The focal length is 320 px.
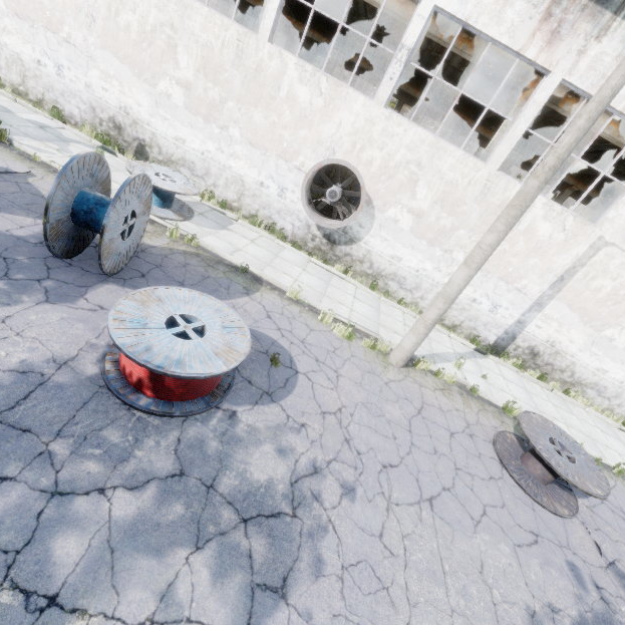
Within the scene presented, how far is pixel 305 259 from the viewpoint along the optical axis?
11803 mm

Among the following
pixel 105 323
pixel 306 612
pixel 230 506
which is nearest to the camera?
pixel 306 612

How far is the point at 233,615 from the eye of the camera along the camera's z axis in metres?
3.28

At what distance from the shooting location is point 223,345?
505 centimetres

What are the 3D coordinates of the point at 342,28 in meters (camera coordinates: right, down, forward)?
(2.19, -20.54, 23.26)

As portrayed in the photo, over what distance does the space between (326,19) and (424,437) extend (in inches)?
1141

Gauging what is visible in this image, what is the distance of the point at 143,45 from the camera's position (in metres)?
10.7

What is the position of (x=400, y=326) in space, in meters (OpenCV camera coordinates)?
(3.00, 0.48, 10.86)

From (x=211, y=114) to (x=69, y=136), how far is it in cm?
505

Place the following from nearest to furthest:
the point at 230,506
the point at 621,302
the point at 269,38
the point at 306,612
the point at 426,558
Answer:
the point at 306,612 → the point at 230,506 → the point at 426,558 → the point at 269,38 → the point at 621,302

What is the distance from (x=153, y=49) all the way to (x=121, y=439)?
493 inches

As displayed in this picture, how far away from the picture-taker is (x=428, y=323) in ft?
26.0

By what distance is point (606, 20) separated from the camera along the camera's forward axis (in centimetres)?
823

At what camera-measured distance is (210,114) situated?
36.6 feet

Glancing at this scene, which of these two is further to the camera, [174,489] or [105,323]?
[105,323]

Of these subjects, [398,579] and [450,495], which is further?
[450,495]

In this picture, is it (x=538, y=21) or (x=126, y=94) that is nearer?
(x=538, y=21)

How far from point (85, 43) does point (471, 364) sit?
56.1 ft

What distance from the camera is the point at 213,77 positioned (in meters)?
10.7

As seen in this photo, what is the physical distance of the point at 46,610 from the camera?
9.14 ft

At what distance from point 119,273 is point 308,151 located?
7453 millimetres

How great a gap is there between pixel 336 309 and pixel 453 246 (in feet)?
16.7

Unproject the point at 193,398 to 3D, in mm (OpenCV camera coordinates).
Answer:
(-1848, 1340, 4989)
